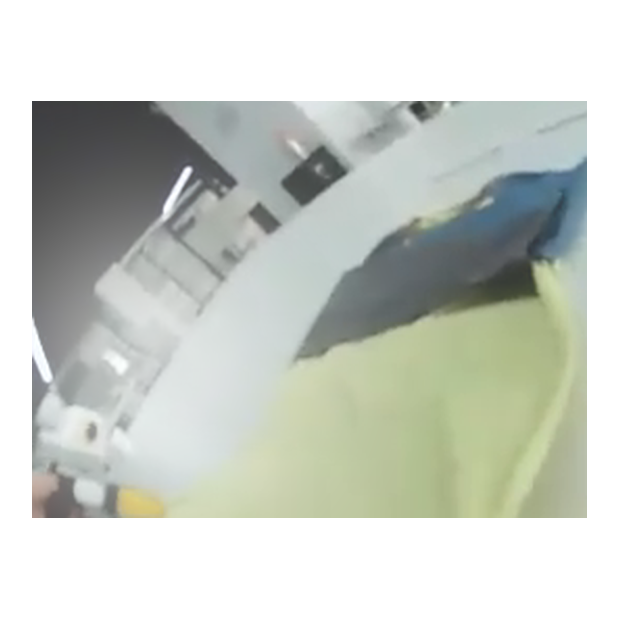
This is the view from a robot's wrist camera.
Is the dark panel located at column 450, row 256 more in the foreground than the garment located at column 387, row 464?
Nope.
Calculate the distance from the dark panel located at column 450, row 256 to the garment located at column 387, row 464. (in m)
0.207 m.
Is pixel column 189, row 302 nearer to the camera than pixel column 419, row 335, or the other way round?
Pixel column 419, row 335.
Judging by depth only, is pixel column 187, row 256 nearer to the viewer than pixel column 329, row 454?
Nope.
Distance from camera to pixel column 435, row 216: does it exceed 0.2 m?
Yep.
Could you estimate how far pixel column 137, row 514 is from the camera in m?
0.374 m.
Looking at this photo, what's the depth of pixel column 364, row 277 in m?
0.507 m.
